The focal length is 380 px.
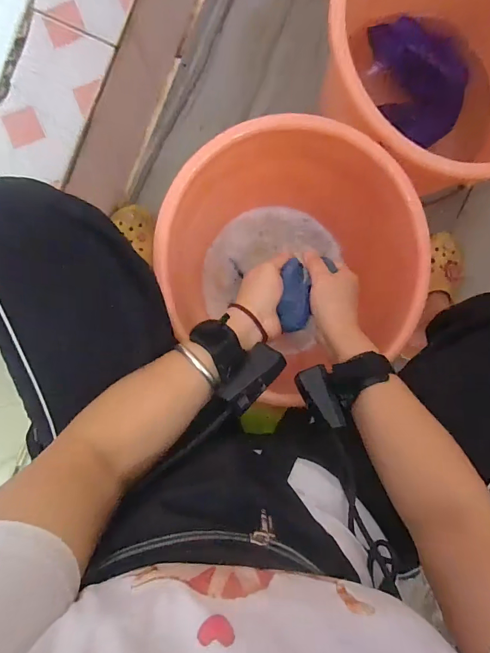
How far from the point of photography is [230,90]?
728 millimetres

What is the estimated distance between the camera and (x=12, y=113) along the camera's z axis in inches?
22.04

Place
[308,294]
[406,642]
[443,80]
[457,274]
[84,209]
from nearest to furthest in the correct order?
[406,642]
[84,209]
[308,294]
[443,80]
[457,274]

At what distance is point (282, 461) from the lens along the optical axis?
0.339 metres

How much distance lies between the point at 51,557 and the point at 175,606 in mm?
70

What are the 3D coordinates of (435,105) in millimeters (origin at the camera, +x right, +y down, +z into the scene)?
(310, -351, 634)

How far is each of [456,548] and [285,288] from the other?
0.944 ft

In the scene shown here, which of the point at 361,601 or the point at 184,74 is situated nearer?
the point at 361,601

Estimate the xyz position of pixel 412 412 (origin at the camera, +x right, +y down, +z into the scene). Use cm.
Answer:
(15.4, 8.0, 33.7)

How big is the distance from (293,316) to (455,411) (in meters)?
0.205

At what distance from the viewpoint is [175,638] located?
0.151m

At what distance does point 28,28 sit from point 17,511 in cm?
63.4

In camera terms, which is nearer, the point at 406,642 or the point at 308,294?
the point at 406,642

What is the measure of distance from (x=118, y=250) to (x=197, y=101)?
1.620 feet

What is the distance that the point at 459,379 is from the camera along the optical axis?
1.322ft

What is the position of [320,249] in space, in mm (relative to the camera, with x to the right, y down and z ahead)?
(138, -132, 689)

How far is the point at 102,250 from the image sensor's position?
355mm

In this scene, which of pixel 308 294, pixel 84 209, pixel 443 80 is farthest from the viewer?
pixel 443 80

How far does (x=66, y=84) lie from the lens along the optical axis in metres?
0.554

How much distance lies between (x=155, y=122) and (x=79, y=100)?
0.187 m

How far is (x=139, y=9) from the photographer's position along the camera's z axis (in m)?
0.579

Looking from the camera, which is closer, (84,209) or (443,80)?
(84,209)

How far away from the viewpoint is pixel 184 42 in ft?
2.371
